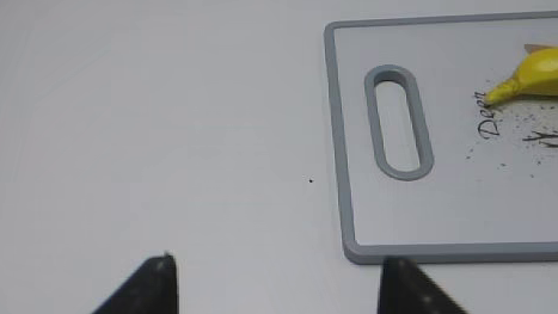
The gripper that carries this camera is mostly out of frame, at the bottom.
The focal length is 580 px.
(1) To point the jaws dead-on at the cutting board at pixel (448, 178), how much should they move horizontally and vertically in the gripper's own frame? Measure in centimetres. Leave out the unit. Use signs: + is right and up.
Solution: +12, -9
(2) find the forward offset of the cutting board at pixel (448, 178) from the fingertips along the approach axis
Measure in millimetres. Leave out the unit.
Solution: 264
